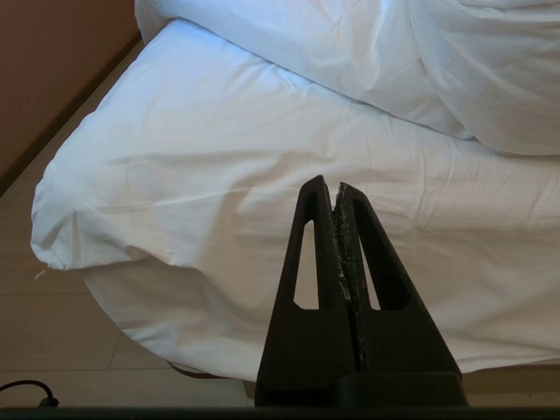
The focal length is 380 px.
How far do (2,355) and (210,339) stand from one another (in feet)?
2.155

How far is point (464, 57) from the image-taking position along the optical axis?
0.311 meters

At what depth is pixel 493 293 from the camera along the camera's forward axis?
0.401 meters

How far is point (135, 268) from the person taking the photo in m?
0.434

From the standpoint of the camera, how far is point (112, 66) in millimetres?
1936

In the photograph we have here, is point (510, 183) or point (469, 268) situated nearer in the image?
point (510, 183)

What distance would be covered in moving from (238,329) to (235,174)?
0.653 feet

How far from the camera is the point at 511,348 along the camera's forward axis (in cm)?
44.7

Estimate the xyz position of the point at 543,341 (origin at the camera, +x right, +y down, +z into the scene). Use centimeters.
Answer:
(31.9, 15.9, 43.3)

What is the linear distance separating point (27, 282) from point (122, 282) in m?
0.715

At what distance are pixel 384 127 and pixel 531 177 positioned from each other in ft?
0.499

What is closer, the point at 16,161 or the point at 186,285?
the point at 186,285

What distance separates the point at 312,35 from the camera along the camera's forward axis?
457 mm

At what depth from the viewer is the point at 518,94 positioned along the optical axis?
0.294m

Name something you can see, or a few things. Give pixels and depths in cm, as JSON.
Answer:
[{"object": "duvet", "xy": [429, 70], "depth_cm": 35.4}]

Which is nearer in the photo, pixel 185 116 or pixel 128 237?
pixel 128 237

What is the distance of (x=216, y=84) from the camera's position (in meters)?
0.496

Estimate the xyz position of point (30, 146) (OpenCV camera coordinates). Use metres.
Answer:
(-0.872, -0.224, 1.388)
